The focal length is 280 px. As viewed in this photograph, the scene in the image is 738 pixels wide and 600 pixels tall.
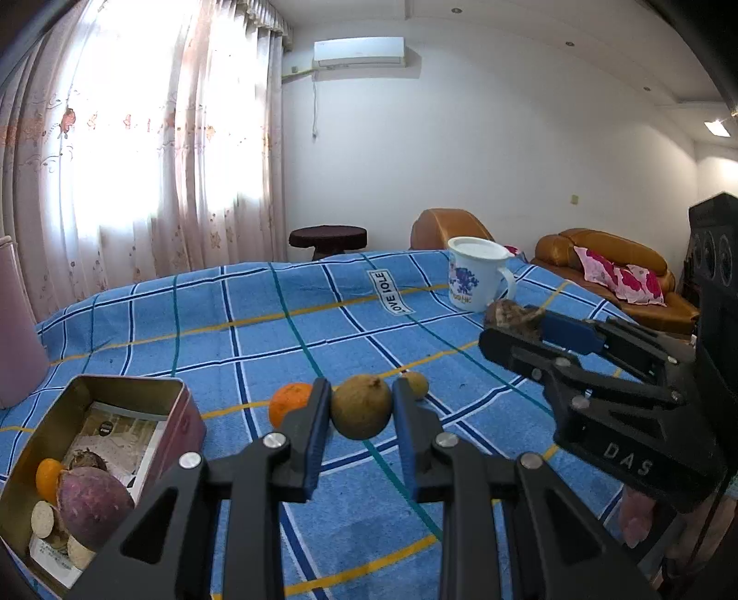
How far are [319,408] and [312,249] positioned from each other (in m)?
2.477

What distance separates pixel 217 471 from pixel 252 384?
0.193 meters

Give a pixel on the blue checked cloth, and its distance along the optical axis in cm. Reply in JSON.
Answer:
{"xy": [258, 341], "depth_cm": 32.0}

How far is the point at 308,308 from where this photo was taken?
38.7 cm

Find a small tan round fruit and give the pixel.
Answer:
[414, 383]

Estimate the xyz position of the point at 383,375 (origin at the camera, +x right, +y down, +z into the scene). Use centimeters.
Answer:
(2.2, 5.8, 27.1)

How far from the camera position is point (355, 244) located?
2062 mm

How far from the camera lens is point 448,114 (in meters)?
1.917

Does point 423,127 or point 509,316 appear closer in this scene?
point 509,316

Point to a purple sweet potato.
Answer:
[95, 506]

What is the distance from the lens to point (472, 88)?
5.772ft

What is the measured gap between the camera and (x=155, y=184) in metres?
0.963

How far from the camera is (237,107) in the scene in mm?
1418

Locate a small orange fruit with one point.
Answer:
(46, 478)

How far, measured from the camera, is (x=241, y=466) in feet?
0.217

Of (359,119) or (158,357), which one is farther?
(359,119)

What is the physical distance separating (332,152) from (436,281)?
2.262m

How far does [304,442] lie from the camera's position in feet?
0.263

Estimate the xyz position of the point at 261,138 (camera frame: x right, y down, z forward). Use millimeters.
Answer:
(-780, -1397, 1804)

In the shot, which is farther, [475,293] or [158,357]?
[475,293]

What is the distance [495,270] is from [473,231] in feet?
3.458
